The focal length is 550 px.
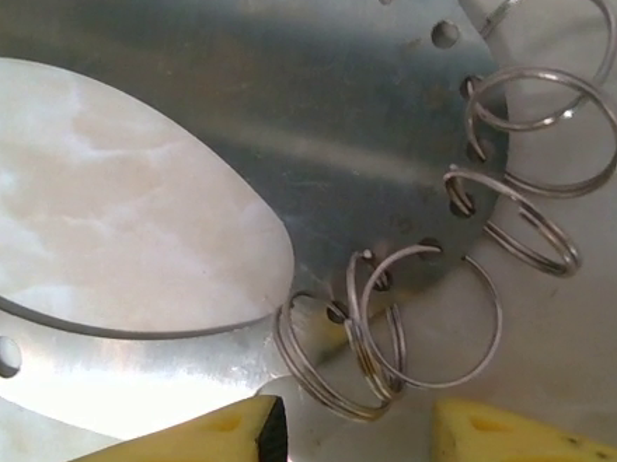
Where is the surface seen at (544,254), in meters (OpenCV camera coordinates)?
(0.037, 0.004, 0.085)

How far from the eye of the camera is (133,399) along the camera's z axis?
0.373ft

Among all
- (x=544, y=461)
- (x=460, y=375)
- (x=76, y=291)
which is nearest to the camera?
(x=544, y=461)

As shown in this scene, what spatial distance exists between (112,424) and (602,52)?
11.3 cm

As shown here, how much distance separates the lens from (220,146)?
0.101 metres

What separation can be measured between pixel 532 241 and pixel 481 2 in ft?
0.127

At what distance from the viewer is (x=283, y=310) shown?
0.101 meters

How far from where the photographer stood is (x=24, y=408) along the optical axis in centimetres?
12.4

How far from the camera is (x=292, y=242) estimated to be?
9.9 cm

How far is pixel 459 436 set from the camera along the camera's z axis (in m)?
0.074

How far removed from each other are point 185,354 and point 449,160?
0.062 m

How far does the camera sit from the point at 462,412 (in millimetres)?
82

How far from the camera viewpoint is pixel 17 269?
0.121 metres

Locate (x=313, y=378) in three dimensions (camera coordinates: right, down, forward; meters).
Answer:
(0.001, 0.027, 0.100)

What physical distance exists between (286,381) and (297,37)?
0.061 meters

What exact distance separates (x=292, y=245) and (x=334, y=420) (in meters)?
0.032

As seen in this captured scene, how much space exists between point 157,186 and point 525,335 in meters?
0.071

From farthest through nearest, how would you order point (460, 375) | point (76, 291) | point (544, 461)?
point (76, 291) > point (460, 375) > point (544, 461)

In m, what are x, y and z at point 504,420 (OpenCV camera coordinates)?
(0.028, 0.027, 0.078)

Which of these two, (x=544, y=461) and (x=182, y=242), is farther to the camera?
(x=182, y=242)

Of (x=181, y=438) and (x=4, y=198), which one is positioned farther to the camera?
(x=4, y=198)

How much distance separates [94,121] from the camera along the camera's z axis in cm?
11.0

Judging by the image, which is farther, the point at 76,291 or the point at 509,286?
the point at 76,291
